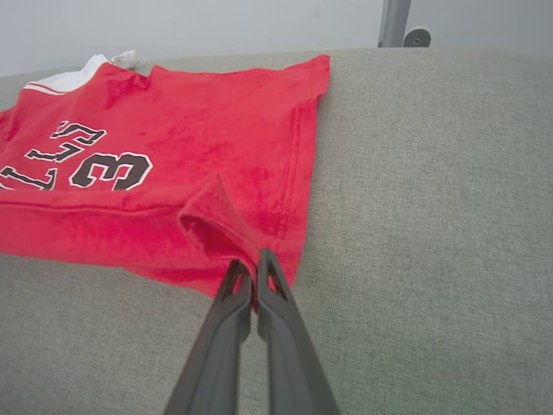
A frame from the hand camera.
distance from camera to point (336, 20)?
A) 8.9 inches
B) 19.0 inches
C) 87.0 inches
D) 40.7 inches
B
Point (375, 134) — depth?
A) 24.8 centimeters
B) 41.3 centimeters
A
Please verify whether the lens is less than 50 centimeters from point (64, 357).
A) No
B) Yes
B
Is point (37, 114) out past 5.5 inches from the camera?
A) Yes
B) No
A
